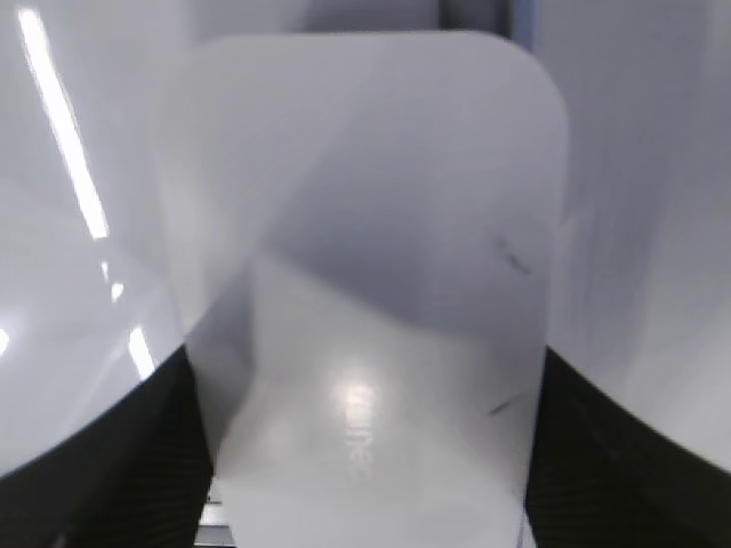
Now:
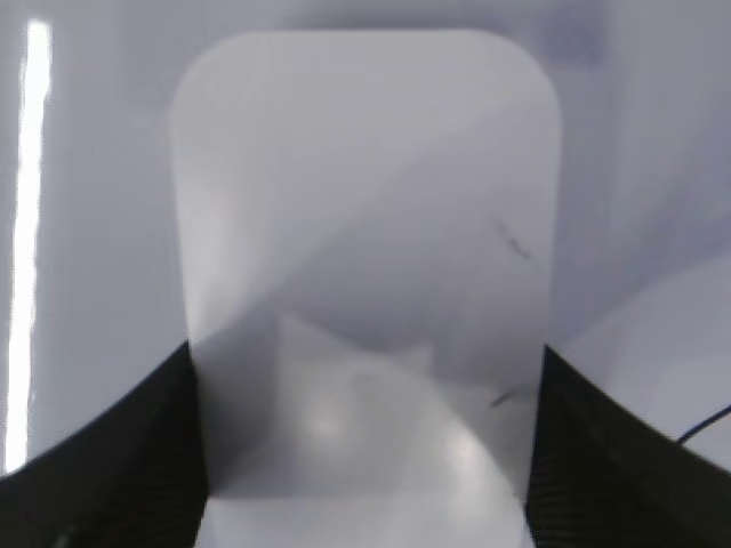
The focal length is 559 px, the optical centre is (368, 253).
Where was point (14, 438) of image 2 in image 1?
out of view
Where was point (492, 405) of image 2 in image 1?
moved
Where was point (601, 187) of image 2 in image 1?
out of view
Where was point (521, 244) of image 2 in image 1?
moved
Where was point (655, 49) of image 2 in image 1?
out of view
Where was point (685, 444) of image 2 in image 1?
out of view
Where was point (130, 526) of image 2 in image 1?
on the gripper
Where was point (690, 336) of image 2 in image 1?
out of view
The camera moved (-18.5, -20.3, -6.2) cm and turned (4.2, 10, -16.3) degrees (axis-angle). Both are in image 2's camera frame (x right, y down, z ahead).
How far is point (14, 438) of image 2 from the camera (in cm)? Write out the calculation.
Same point in image 1: out of view, so can't triangulate
Estimated depth ≈ 14.0 cm
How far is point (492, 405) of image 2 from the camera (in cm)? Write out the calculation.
Same point in image 1: it moved, so can't triangulate
Estimated depth ≈ 9.7 cm
